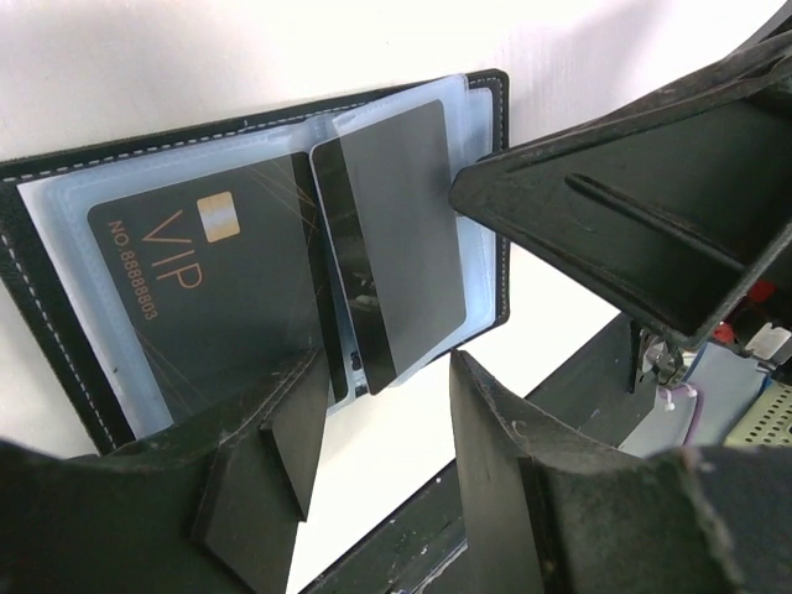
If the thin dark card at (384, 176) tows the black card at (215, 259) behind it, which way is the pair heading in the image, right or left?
right
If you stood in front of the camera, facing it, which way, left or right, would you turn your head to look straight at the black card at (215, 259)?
right
